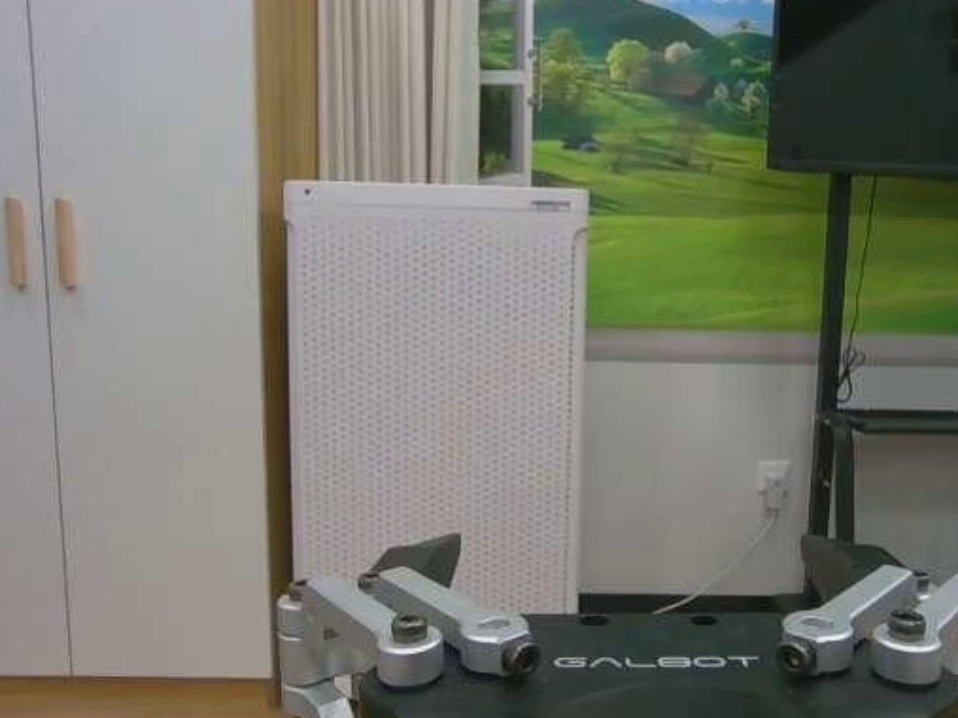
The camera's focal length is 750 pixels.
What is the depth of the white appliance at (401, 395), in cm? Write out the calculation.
Actual span ~ 54.8 cm
Edge pixels: (290, 394), (580, 399)
Span in the image = sqrt((580 - 290)**2 + (399 - 394)**2) = 290 px
Distance = focal length * actual span / span in the image = 750 * 54.8 / 290 = 141.7 cm
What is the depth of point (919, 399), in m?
1.96
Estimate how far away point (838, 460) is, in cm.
171.8
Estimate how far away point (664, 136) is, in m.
1.86
